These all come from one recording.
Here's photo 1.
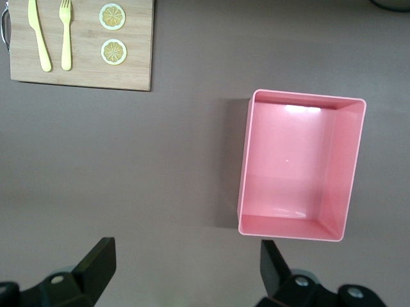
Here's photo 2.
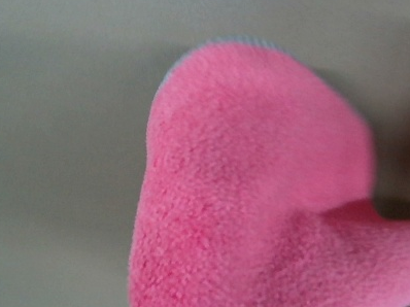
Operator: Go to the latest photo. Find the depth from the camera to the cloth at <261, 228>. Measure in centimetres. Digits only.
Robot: 12.3
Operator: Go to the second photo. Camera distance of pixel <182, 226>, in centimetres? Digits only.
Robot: 11.8
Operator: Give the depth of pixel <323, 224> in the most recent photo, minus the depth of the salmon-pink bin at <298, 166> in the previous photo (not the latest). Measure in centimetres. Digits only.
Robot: -50.0
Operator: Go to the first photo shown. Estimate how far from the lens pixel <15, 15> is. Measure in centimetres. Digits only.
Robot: 57.2
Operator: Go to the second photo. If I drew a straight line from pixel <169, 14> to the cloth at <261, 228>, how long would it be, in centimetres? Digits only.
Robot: 16.0
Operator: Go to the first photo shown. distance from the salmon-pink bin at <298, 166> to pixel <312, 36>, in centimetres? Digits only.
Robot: 31.6
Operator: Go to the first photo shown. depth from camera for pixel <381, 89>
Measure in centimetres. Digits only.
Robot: 60.5
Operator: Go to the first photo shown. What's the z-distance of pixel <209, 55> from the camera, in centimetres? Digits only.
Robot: 59.2
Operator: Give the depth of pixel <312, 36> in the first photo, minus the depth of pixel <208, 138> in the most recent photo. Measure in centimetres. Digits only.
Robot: 44.8
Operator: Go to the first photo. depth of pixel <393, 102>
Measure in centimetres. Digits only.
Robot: 60.9
